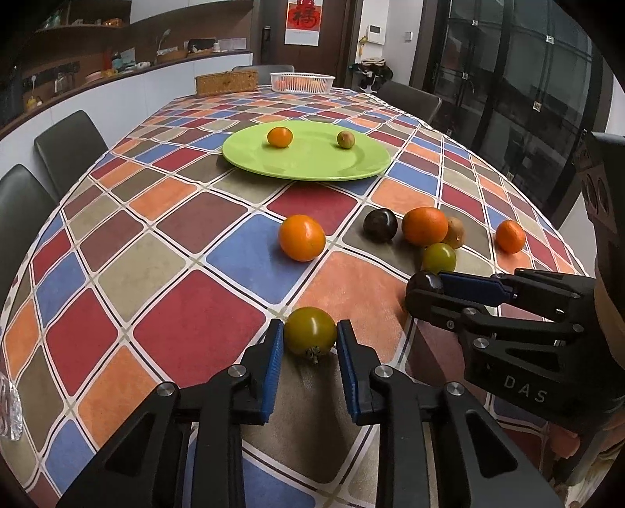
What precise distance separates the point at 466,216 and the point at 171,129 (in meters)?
0.563

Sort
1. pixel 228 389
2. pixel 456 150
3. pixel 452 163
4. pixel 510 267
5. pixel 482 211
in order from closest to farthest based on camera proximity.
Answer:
pixel 228 389, pixel 510 267, pixel 482 211, pixel 452 163, pixel 456 150

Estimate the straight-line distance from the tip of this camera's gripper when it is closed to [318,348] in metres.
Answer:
0.022

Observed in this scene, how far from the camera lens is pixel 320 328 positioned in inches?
4.41

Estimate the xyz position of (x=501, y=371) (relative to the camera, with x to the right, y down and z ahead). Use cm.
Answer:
(6.8, 3.8, 5.9)

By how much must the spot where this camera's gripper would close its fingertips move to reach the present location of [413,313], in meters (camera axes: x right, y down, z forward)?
(0.065, -0.005, 0.008)

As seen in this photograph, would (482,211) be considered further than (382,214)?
Yes

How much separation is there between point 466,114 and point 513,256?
5.377ft

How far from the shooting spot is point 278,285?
154mm

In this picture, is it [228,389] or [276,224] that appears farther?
[276,224]

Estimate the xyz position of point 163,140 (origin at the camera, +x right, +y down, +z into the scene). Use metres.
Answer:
(-0.278, -0.239, 0.349)

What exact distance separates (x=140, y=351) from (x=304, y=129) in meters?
0.366

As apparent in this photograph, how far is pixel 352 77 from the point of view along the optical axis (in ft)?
5.773

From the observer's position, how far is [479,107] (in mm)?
1004

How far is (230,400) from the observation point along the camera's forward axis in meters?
0.063

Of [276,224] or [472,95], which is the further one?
[472,95]

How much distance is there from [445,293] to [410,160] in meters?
0.270

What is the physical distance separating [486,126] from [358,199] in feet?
4.914

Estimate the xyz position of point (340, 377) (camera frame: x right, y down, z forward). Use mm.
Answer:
(16, 60, 118)

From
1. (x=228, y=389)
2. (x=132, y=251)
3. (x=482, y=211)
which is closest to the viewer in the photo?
(x=228, y=389)

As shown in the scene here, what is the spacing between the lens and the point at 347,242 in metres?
0.187

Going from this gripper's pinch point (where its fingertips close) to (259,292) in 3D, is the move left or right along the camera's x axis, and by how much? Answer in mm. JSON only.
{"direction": "left", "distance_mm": 32}

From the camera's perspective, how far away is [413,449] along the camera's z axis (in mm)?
43

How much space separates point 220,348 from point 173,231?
11.7 centimetres

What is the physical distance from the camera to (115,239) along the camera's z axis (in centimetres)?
17.1

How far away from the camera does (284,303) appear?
146 millimetres

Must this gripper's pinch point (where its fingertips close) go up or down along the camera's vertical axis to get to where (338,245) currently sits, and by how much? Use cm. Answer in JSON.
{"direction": "up", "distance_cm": 5.1}
